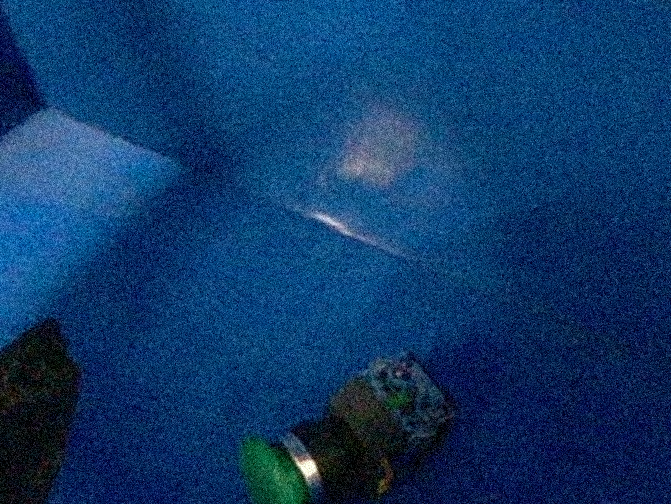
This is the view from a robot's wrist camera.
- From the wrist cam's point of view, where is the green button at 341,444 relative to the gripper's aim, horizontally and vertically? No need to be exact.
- left: 0 inches; down: 7 inches
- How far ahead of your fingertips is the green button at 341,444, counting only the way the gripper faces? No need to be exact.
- 5 inches
